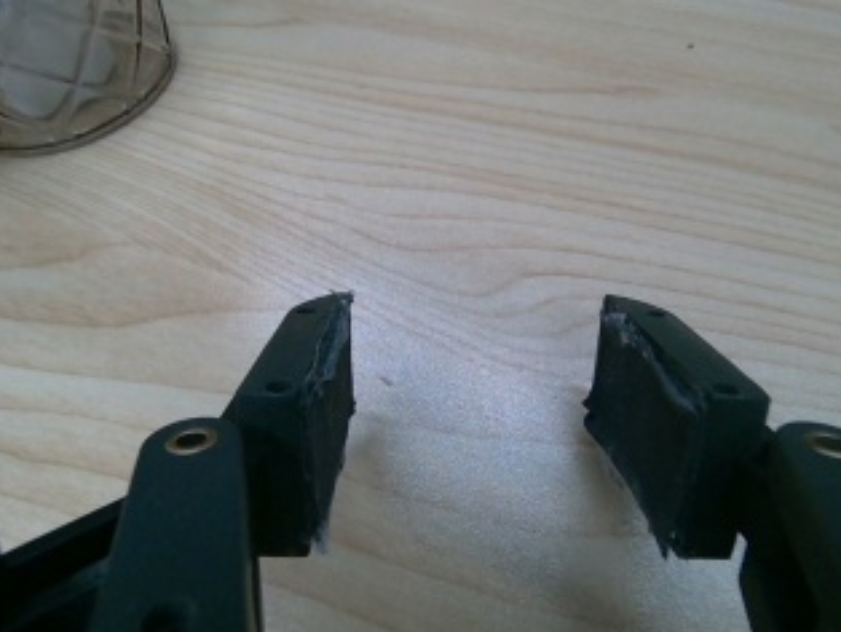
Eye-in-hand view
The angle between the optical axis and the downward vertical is 32 degrees.
